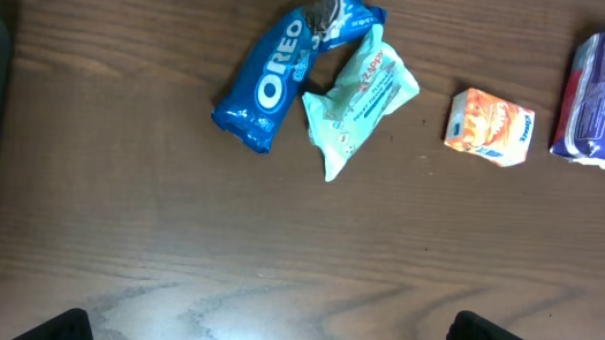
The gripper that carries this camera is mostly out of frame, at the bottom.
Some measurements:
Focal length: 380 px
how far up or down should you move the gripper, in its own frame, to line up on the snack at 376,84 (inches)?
up 0.8
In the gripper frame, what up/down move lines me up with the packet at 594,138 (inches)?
down 1.2
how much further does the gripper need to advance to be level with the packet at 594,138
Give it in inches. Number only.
10.7
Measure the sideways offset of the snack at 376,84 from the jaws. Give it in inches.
right 3.6
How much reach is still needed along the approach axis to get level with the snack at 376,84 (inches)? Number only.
10.0
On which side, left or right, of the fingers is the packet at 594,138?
right
